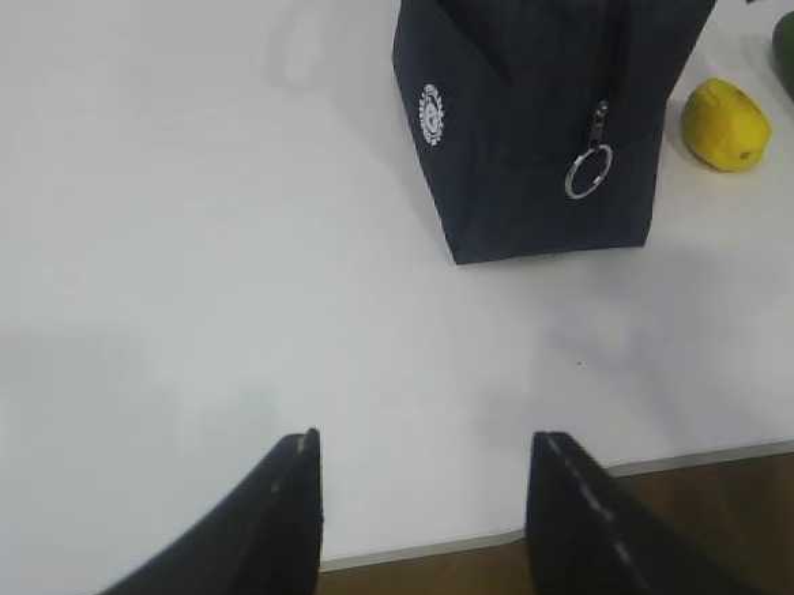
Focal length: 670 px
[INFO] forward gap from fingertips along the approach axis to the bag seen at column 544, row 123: 22.5 centimeters
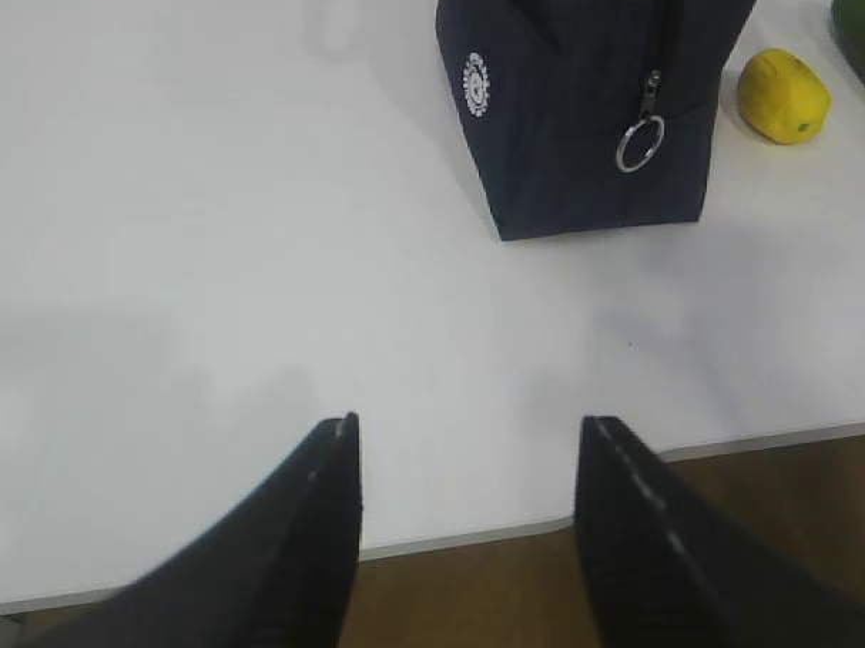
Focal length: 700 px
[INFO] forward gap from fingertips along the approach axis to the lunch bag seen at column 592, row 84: 22.3 centimeters
